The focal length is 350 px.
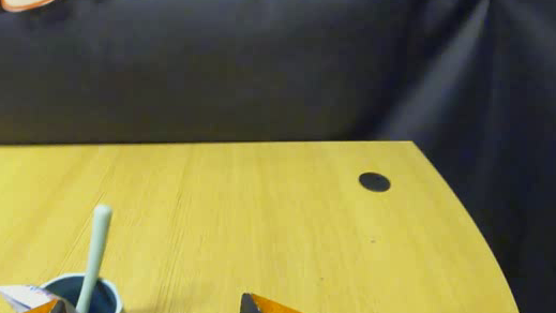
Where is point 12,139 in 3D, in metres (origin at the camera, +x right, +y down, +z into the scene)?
(-0.554, -0.043, 0.570)

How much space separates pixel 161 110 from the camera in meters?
0.601

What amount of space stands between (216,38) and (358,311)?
0.498 metres

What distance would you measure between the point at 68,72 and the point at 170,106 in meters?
0.208

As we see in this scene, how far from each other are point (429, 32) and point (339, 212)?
436 millimetres

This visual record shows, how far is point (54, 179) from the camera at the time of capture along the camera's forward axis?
1.629ft

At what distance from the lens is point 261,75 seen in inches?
23.41

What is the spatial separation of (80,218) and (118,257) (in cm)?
11.1

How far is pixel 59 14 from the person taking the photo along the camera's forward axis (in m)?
0.464

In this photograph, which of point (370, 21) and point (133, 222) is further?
point (370, 21)

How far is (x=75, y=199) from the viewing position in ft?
1.497

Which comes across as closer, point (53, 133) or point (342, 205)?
point (342, 205)

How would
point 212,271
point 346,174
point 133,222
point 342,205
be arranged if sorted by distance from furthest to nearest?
point 346,174 > point 342,205 > point 133,222 > point 212,271

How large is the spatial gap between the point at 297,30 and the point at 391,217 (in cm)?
36.5

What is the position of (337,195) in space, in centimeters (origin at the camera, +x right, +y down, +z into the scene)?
(9.3, 6.4, 51.2)

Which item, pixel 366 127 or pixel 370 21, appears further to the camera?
pixel 366 127

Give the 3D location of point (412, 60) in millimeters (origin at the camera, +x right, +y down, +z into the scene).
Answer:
(285, -205, 628)

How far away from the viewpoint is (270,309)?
135 mm

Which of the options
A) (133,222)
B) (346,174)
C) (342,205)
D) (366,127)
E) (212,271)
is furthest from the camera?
(366,127)

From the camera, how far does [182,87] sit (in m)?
0.584

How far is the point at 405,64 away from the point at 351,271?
45.7 cm

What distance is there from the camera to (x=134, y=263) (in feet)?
1.199

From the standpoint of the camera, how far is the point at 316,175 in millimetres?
559
